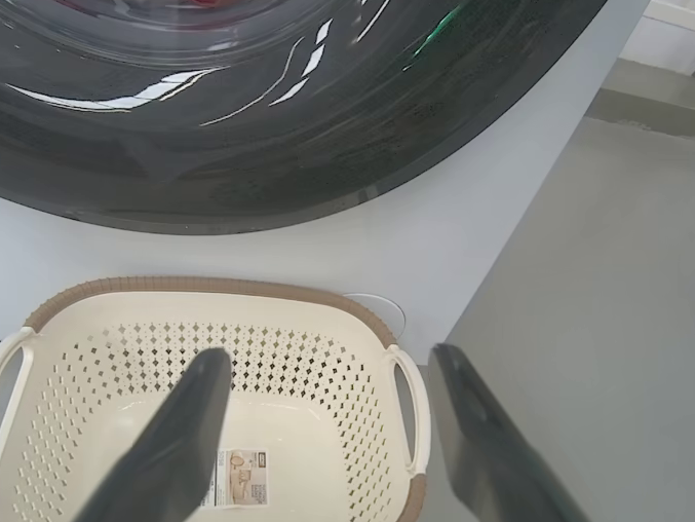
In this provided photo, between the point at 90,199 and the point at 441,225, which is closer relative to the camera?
the point at 90,199

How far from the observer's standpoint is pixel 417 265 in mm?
428

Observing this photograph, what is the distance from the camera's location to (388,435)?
0.39 metres

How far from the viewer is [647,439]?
0.56 metres

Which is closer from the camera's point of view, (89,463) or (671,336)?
(89,463)

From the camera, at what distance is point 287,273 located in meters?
0.42

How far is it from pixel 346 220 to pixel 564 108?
0.539 feet

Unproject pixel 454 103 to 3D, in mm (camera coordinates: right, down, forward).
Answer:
(56, -82, 268)

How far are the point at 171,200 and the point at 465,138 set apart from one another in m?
0.17

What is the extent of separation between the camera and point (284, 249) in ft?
1.31

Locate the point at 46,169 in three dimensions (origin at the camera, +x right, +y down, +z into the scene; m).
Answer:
(-0.173, -0.053, 0.281)

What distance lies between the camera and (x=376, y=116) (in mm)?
274

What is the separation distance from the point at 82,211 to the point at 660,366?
26.93 inches

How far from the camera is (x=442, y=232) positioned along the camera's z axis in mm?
401

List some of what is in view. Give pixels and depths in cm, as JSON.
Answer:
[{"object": "washing machine door", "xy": [186, 178], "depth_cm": 29.1}, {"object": "basket", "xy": [186, 286], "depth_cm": 40.5}]

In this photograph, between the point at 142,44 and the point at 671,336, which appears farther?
the point at 671,336

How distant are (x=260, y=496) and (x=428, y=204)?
0.917 ft

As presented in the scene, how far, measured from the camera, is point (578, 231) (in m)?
0.83
